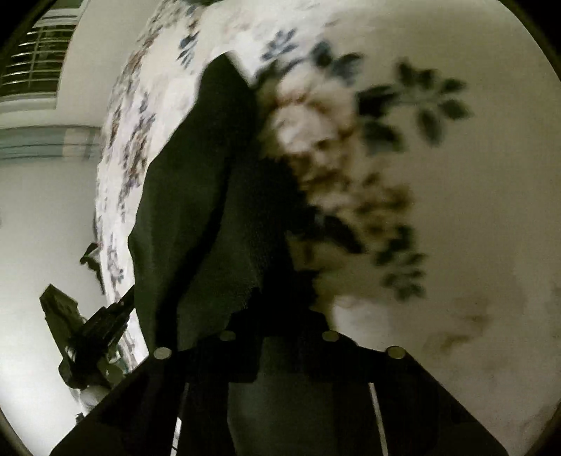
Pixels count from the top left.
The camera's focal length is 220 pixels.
Find the depth of pixel 420,124. Answer in m. A rough figure will do. Number only. 0.08
Depth of pixel 405,215 from the viewer? Answer in m. A rough figure will do. Number only. 0.09
Tell me the distance from the viewpoint to pixel 383,82. Answer in m. A rough figure will do. Number only. 0.09
What's the camera's distance to pixel 366,164? Answer in m. A rough figure will do. Number only. 0.10
Say whether pixel 390,185 is located less than 0.2 m from the camera that shot this. Answer yes or no. yes
Checking: how far is pixel 364,199 from my camera right now? Answer in m. A rough figure will do. Number only. 0.11
